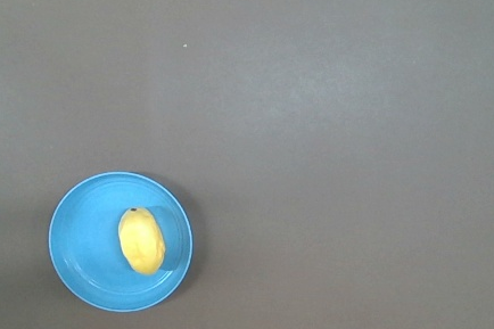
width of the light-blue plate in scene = 0.196 meters
